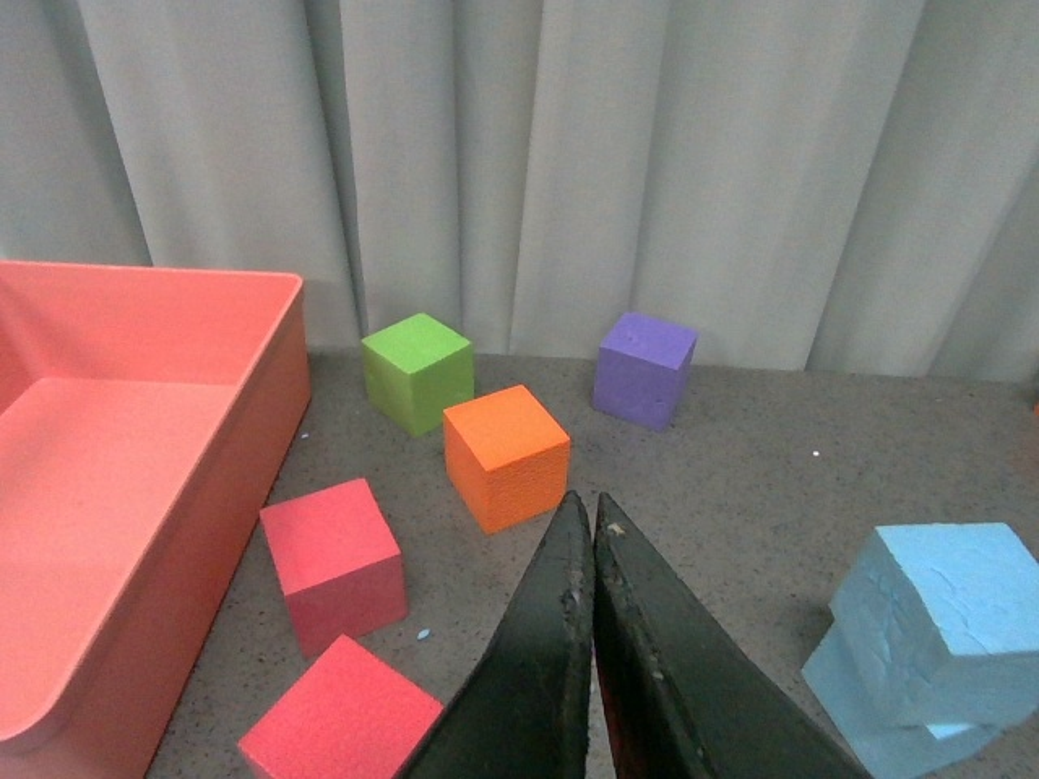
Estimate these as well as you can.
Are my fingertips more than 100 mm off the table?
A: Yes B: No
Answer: A
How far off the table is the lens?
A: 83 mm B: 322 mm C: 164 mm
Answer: B
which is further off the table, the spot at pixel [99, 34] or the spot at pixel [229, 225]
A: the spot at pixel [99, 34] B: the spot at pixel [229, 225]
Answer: A
